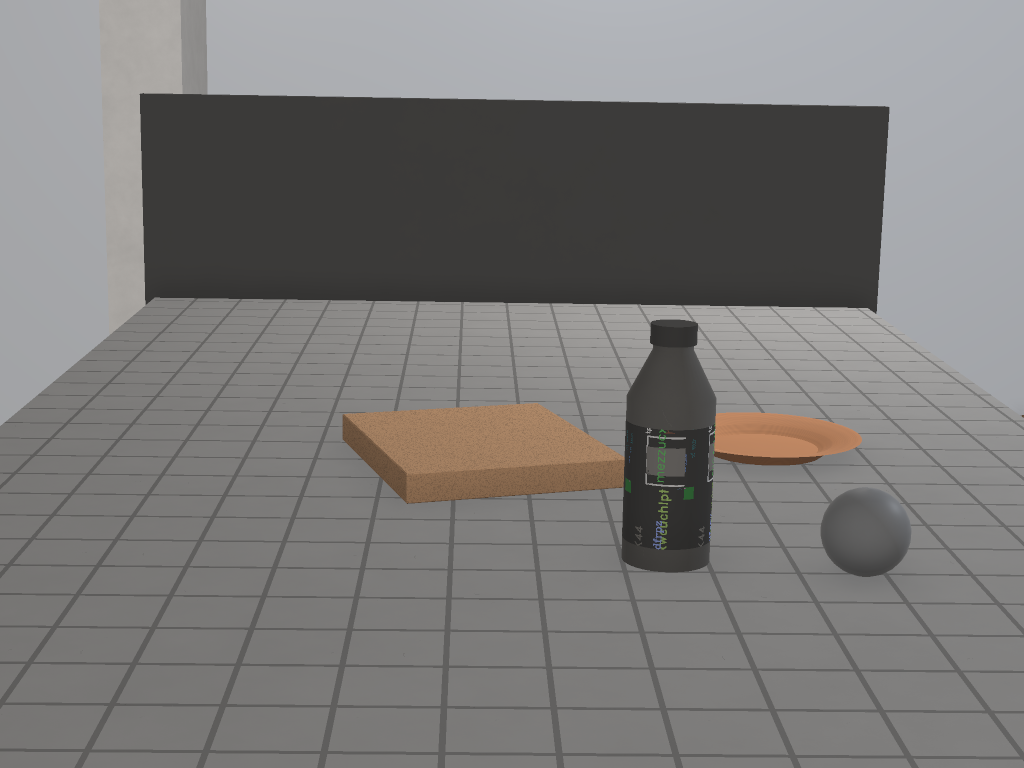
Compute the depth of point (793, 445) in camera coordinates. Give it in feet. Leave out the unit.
4.6

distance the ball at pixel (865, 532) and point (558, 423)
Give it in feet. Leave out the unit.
1.3

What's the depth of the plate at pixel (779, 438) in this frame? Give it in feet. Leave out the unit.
4.7

